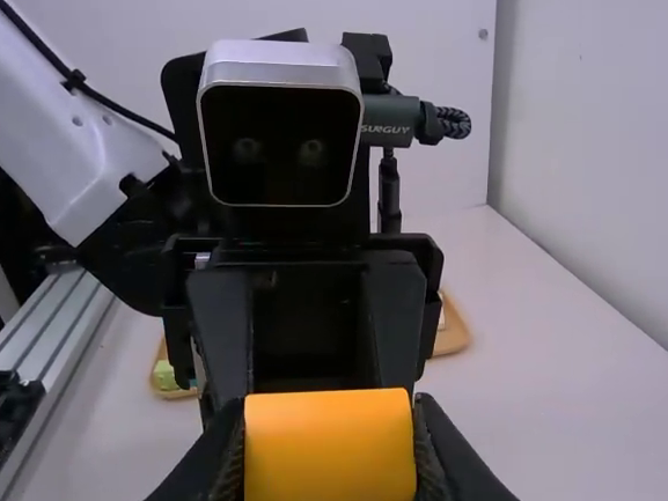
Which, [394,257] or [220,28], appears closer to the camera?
[394,257]

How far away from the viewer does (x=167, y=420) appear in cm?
47.1

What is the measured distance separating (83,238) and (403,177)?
2.275ft

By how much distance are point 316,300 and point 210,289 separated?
37mm

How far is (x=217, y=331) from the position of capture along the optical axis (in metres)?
0.126

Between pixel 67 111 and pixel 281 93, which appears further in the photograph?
pixel 67 111

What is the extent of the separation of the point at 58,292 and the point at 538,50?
82.0 centimetres

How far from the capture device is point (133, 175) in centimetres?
22.3

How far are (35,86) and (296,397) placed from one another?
20.3cm

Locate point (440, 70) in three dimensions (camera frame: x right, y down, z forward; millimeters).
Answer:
(181, -307, 778)

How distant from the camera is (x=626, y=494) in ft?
1.179

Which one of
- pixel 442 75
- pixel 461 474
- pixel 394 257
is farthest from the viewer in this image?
pixel 442 75

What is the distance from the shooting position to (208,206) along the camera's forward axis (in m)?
0.221

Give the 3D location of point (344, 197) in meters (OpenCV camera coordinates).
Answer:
(0.003, -0.017, 0.143)

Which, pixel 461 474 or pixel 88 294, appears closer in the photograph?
pixel 461 474

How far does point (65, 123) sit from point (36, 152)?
0.021 metres

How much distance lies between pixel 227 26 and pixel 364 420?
28.97 inches

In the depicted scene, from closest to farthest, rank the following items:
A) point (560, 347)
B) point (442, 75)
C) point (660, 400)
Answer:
1. point (660, 400)
2. point (560, 347)
3. point (442, 75)

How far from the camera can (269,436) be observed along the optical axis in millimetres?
80

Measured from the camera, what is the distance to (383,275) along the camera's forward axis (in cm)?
14.8

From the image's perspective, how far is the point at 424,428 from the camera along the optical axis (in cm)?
7.6

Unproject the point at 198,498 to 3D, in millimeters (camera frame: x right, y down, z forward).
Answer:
(-18, 32, 58)

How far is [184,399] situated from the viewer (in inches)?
19.49
